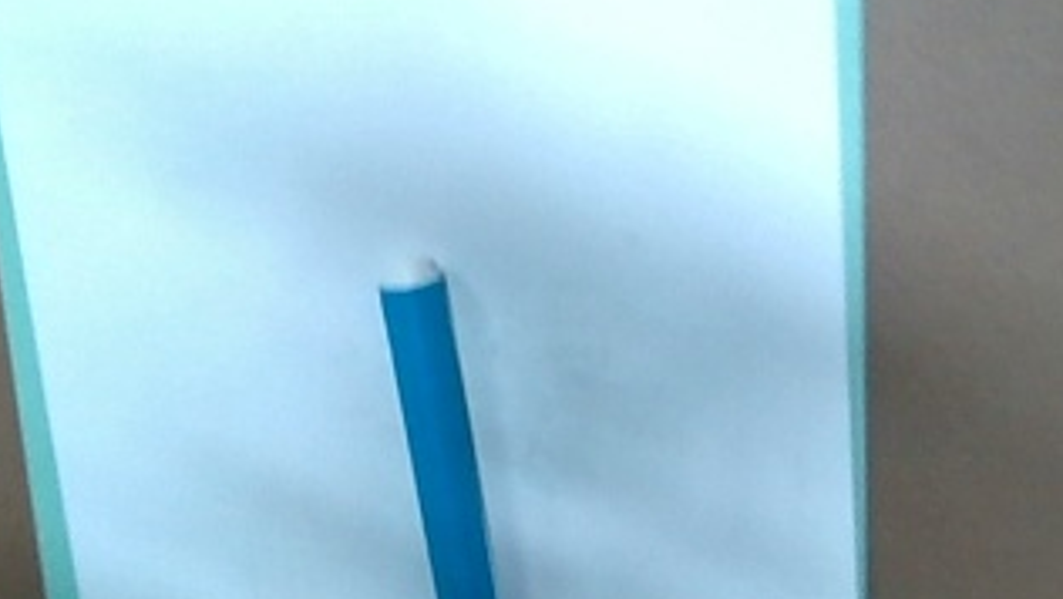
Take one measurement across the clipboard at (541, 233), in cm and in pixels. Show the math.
Actual span ≈ 22.2 cm
Opposite edges: (0, 275), (862, 209)
Span in the image = √((862 − 0)² + (275 − 209)²) = 865 px
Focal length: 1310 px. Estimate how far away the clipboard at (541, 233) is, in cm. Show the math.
Distance from the camera = focal length × actual span ÷ span in the image = 1310 × 22.2 ÷ 865 = 33.6 cm
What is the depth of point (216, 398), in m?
0.343
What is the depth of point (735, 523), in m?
0.342
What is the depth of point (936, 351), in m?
0.331
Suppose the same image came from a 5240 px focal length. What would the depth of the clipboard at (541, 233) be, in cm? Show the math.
Distance from the camera = focal length × actual span ÷ span in the image = 5240 × 22.2 ÷ 865 = 134.5 cm
